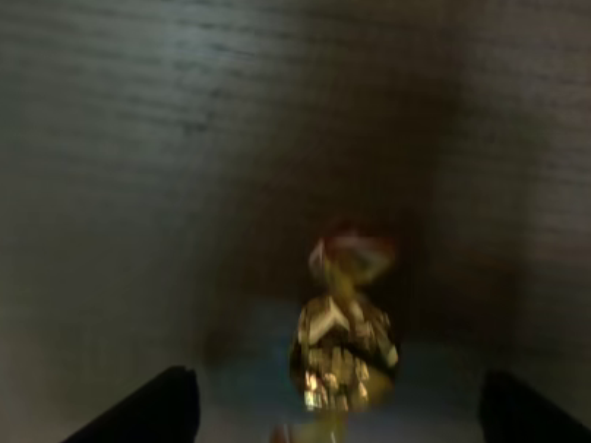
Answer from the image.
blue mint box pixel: blue mint box not found
estimated depth of the point at (345, 239): 92mm
